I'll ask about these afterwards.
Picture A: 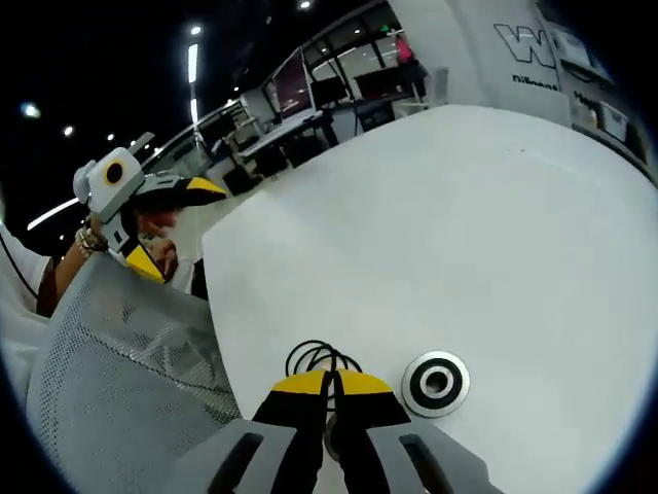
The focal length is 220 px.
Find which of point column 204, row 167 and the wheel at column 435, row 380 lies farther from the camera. Point column 204, row 167
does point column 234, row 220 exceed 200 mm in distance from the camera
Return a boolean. True
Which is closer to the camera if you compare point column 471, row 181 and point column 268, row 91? Point column 471, row 181
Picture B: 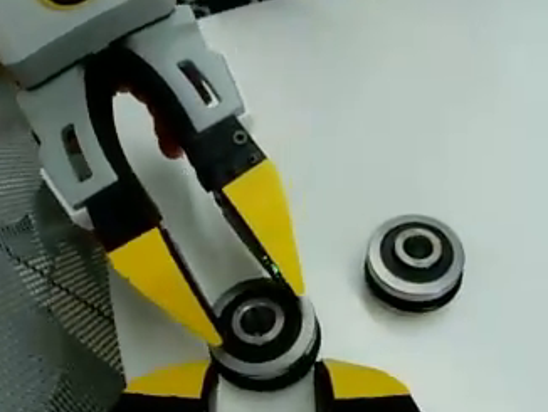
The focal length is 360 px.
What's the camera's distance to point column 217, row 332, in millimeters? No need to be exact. 117 mm
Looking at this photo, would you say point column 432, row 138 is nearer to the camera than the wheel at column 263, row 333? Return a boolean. False
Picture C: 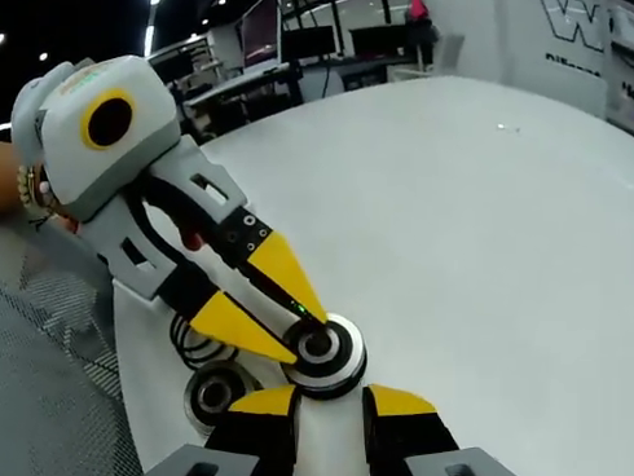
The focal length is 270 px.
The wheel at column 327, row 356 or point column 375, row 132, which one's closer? The wheel at column 327, row 356
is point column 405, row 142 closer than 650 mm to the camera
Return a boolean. True
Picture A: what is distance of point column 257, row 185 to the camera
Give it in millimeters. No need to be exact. 3287 mm
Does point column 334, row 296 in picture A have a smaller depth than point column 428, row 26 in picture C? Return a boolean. True
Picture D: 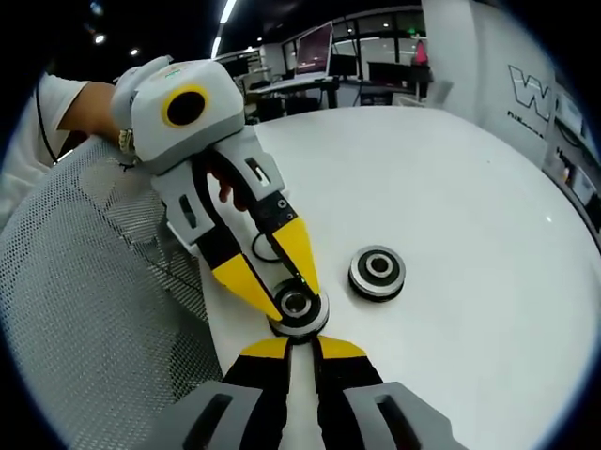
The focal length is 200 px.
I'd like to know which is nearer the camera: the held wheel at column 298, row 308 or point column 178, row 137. Point column 178, row 137
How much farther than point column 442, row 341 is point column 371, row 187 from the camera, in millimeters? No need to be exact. 123 mm
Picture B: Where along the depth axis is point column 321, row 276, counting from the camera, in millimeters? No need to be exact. 156 mm
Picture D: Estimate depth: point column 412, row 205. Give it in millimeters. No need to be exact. 200 mm
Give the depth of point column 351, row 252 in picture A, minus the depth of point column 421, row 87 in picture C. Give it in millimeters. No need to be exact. -418 mm
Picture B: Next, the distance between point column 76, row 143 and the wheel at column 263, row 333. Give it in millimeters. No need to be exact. 99 mm
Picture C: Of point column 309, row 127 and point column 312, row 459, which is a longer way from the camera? Point column 309, row 127
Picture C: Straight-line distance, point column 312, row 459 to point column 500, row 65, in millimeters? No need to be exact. 2213 mm
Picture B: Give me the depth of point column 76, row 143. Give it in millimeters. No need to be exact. 119 mm
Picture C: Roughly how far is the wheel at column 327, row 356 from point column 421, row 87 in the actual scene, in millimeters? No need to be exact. 771 mm
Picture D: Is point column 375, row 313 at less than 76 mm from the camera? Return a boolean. False
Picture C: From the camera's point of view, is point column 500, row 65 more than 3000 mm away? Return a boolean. False
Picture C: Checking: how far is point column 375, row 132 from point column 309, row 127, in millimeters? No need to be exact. 129 mm
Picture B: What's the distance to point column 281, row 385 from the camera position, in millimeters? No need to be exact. 118 mm
